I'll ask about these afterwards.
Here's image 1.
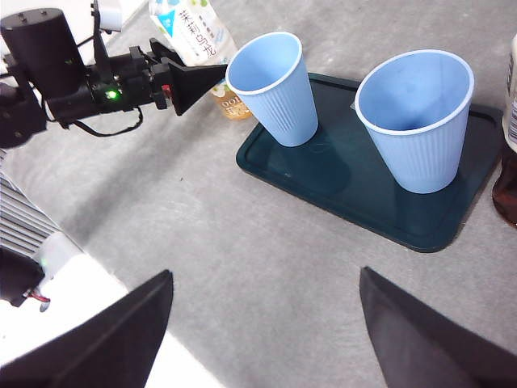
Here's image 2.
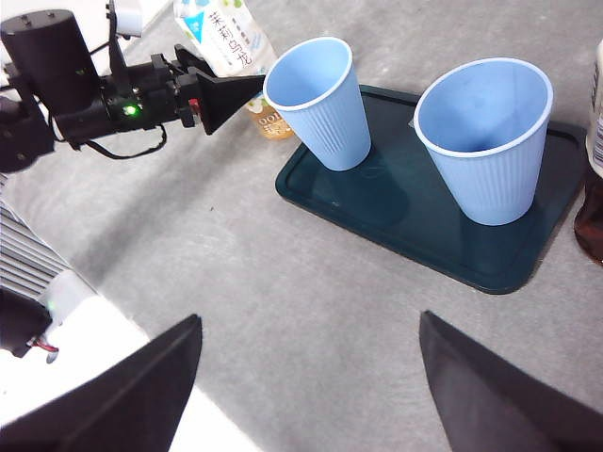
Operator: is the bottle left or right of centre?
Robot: Right
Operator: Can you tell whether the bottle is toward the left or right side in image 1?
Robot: Right
